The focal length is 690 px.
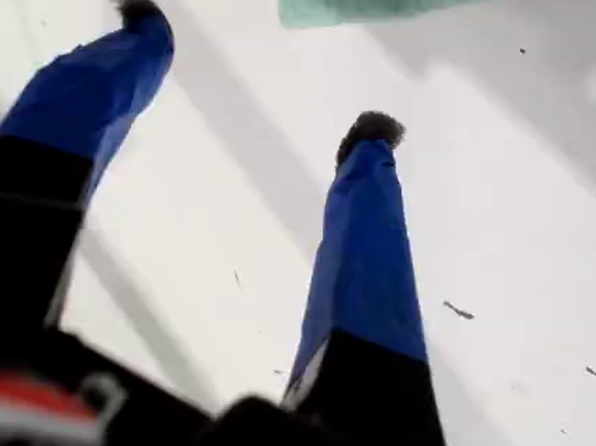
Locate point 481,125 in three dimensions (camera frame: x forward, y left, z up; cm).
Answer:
(20.7, -5.6, 3.0)

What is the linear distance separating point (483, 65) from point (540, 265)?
71 millimetres

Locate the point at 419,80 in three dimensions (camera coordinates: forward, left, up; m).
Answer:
(0.211, -0.038, 0.044)

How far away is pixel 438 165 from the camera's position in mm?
224

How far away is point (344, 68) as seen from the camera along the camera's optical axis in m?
0.225

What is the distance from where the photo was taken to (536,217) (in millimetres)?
214

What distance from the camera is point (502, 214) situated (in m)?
0.220

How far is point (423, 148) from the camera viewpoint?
224 mm

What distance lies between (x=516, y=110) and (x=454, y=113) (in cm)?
2.0

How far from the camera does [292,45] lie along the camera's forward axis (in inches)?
9.14

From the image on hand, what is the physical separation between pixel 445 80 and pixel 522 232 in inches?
2.21

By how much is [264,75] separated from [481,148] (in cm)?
8.3

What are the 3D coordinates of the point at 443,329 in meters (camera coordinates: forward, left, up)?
(0.267, -0.056, -0.041)

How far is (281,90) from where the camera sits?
0.247m

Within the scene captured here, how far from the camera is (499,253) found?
0.230m

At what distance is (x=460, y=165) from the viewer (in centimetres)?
21.9

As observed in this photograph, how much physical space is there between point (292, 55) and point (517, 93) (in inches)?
3.12

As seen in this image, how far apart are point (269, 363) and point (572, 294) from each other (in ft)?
0.579
